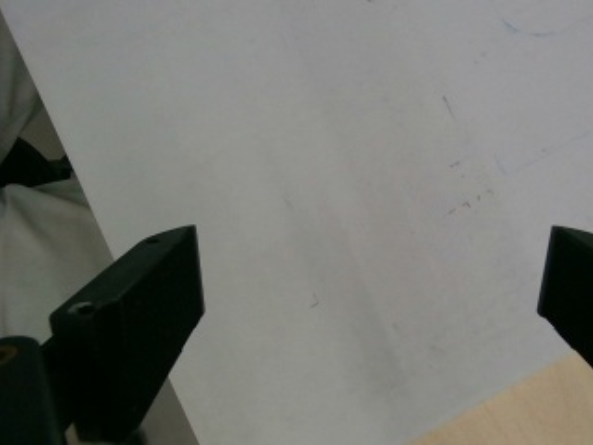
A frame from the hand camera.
- Need depth of the spot at pixel (462, 303) from the camera. Answer in m. Roughly is fine. Number only.
= 0.25
- How far does the spot at pixel (360, 299) lie from the point of view of this shot (m)? Roughly is fine. Number only.
= 0.25
- Looking at this photo, what's the depth of the spot at pixel (99, 299) (m)? Roughly is fine. Number only.
= 0.07
- Estimate the distance between the camera and the spot at pixel (4, 60). Answer in m. Roughly is fine. Number only.
= 0.43
- Can you tell how far the spot at pixel (332, 114) is from the camera (m)? Roughly is fine. Number only.
= 0.26
- Give the depth of the spot at pixel (419, 280) relative to the camera. Answer in m. Roughly is fine. Number only.
= 0.25
- The spot at pixel (419, 280) from the spot at pixel (334, 293), distance (m)? Roughly is fine. Number only.
= 0.06
